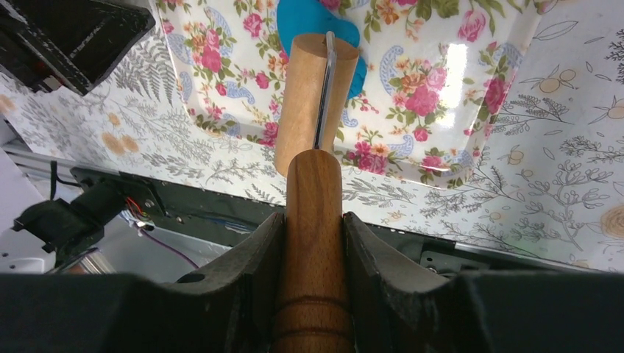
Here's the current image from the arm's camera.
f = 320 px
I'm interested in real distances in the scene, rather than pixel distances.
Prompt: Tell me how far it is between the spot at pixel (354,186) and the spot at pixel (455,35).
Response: 0.174 meters

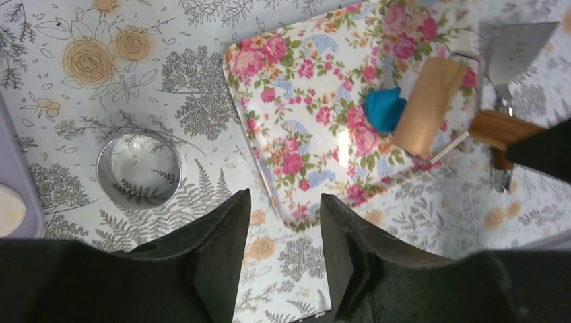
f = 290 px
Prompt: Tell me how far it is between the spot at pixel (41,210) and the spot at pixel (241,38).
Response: 0.247 meters

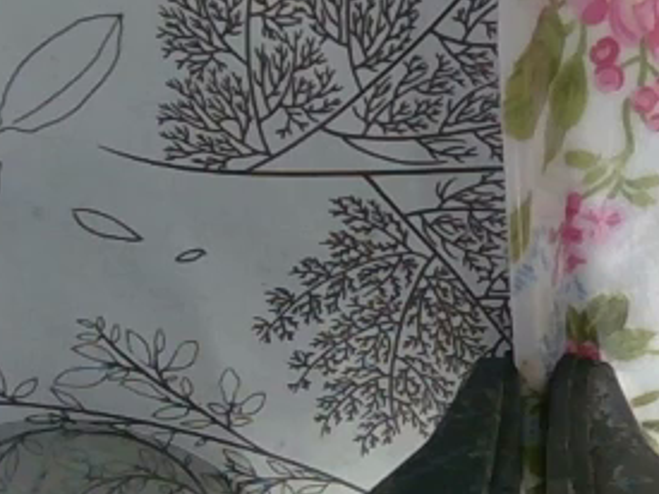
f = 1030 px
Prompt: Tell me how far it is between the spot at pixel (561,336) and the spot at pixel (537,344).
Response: 0.004 meters

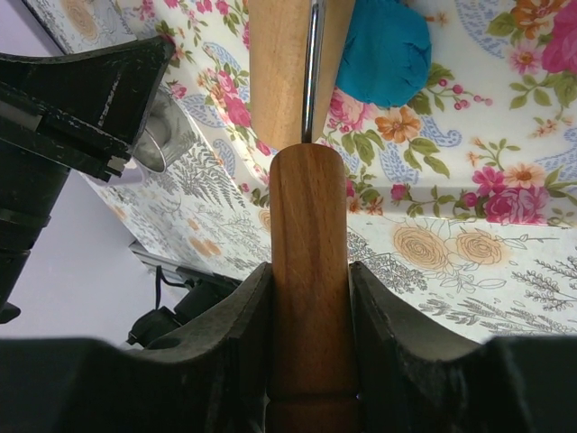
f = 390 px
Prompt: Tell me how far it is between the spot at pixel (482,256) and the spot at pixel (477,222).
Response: 0.027 meters

